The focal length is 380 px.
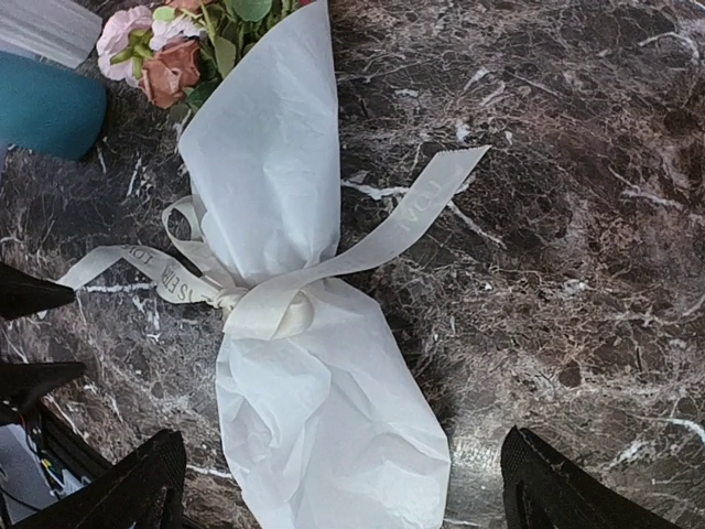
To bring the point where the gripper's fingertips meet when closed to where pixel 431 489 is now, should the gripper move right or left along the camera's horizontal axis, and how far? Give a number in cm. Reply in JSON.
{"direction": "right", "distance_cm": 5.1}

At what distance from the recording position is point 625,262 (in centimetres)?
18.9

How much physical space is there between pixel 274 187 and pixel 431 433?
0.547 ft

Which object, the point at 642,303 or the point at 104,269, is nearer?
the point at 642,303

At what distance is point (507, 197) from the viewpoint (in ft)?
0.705

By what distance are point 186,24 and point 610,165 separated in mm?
313

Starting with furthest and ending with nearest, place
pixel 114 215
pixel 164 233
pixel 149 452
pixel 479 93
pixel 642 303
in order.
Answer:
1. pixel 114 215
2. pixel 164 233
3. pixel 479 93
4. pixel 642 303
5. pixel 149 452

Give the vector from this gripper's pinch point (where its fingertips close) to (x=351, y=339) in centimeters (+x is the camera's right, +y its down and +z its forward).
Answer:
(0.5, -1.3, 10.0)

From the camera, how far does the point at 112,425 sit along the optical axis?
32.9cm

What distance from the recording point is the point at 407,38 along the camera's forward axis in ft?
0.777

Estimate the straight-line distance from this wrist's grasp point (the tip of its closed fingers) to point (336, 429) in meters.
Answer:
0.105

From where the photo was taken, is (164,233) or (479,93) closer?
(479,93)

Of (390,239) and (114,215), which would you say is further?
(114,215)

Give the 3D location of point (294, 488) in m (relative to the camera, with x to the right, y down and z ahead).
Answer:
(-0.028, 0.130, 0.193)

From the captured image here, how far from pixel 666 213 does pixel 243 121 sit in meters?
0.269

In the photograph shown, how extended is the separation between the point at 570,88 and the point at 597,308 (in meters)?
0.143

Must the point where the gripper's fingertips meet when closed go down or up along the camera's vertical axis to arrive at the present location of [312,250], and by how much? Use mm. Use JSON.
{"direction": "up", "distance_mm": 60}

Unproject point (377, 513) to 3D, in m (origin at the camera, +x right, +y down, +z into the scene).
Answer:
(0.021, 0.149, 0.194)

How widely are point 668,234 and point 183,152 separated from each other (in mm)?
300

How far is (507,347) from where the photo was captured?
21.3cm

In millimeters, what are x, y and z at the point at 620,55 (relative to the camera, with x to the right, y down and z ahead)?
(194, -146, 185)

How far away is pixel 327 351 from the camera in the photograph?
7.51 inches

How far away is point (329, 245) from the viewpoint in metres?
0.221

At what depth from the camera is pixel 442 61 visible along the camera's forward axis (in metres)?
0.229

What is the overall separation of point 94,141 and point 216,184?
0.260 metres

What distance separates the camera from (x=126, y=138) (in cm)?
32.9

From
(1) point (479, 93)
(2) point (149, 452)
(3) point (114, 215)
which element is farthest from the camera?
(3) point (114, 215)
